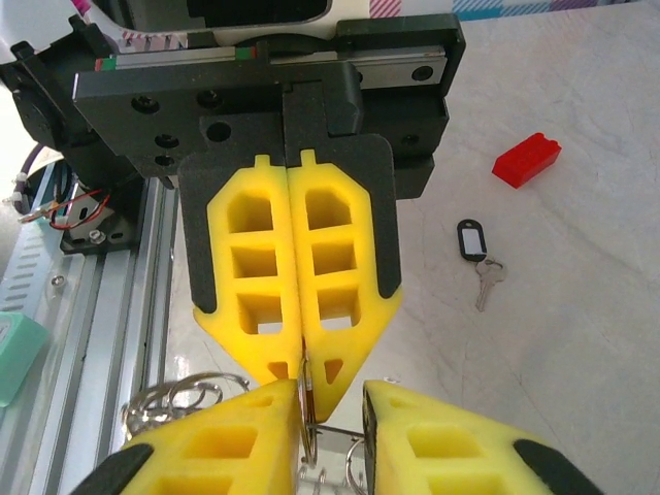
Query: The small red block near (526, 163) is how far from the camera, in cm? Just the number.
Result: 39.3
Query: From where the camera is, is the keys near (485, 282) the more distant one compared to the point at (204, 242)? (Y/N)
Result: Y
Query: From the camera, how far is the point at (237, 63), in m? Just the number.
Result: 0.105
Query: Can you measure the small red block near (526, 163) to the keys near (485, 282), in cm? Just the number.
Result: 13.9
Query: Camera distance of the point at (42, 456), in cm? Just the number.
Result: 26.9
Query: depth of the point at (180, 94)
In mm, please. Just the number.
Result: 102
